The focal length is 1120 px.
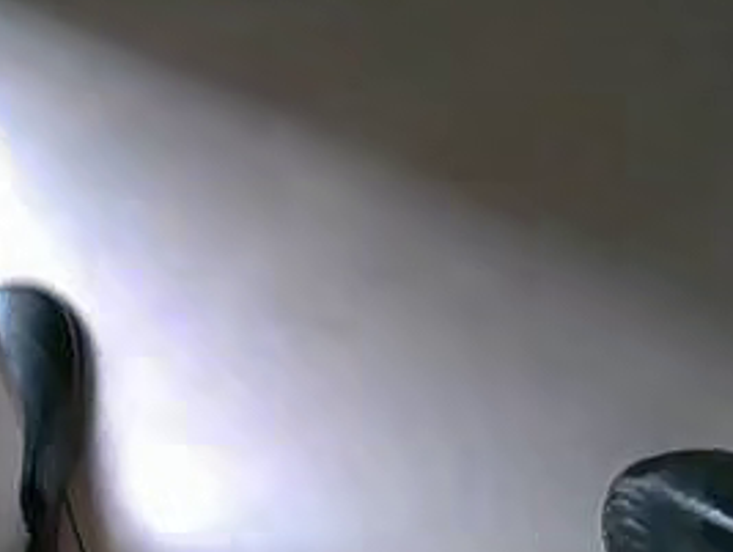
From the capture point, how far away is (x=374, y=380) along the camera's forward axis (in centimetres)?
64.2

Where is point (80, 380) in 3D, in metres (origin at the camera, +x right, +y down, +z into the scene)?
(-0.163, 0.059, 0.618)

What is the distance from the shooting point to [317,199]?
63.8 centimetres

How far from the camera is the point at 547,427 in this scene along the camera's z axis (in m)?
0.659

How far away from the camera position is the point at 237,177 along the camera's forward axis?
0.632 m

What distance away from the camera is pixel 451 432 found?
649 mm

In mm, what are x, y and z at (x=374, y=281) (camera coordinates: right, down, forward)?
(3, 4, 643)

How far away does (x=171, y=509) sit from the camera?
623mm

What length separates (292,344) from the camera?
25.02 inches

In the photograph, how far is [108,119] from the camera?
0.622 meters

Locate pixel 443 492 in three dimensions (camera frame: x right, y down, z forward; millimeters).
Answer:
(43, 125, 648)

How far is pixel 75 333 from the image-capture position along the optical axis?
618mm
